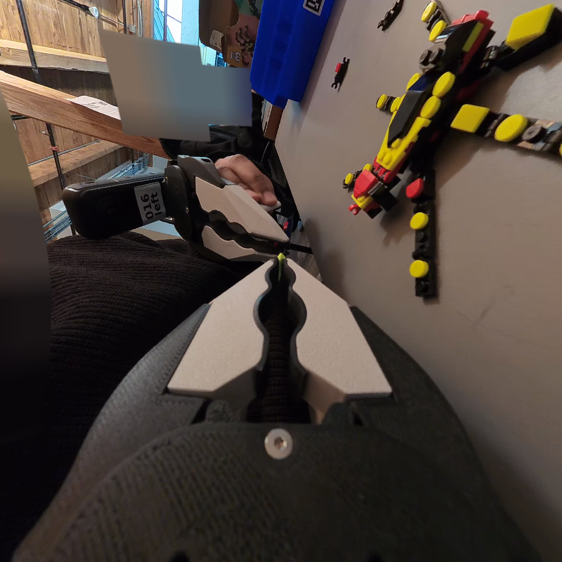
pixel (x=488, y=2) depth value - 10.8 centimeters
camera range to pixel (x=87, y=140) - 391.4 centimeters
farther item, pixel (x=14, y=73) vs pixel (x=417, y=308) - pixel (x=14, y=73)
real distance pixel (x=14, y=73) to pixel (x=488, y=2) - 434.6 centimeters
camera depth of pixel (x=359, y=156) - 19.5 centimeters
